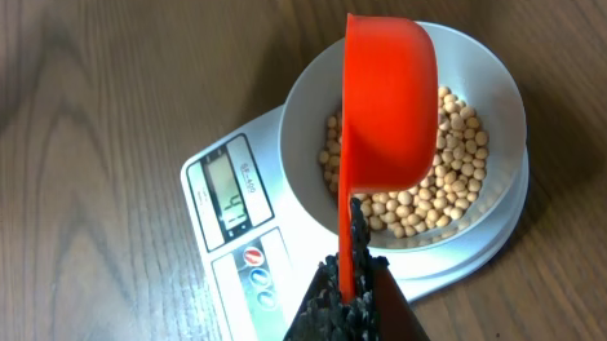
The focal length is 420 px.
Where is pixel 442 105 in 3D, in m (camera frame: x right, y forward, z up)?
(0.079, 0.231, 0.037)

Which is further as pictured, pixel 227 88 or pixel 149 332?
pixel 227 88

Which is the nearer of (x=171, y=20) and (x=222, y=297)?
(x=222, y=297)

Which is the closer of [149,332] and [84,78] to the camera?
[149,332]

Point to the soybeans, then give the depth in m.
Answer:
(448, 177), 0.216 m

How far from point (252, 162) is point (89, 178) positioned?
0.16 meters

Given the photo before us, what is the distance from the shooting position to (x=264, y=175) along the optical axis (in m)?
0.29

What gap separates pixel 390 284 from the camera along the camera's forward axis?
0.08 metres

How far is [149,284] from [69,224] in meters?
0.10

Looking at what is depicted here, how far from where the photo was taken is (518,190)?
0.702 ft

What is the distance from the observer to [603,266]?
0.22 m

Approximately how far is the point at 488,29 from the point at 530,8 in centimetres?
3.2

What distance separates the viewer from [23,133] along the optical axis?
410 mm

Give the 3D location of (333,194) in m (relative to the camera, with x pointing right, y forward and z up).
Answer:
(0.019, 0.249, -0.014)

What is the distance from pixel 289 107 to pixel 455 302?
0.15 metres

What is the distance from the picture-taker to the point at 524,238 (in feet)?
0.79

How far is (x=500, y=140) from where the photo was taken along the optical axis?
202 mm

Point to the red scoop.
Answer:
(386, 100)

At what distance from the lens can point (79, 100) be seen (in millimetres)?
398
